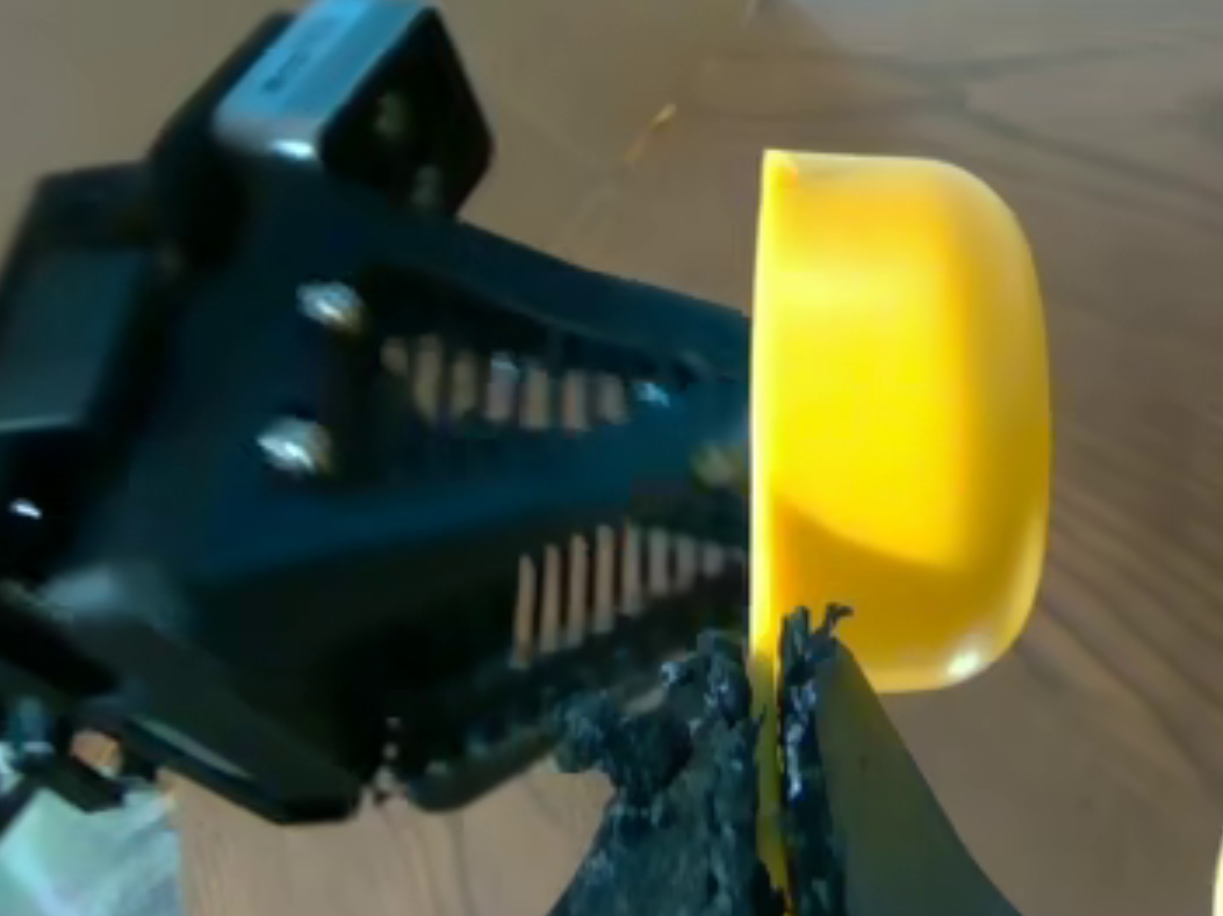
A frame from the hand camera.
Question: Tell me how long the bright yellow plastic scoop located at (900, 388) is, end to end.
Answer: 5.9 centimetres

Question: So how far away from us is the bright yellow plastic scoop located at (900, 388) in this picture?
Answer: 11.4 centimetres

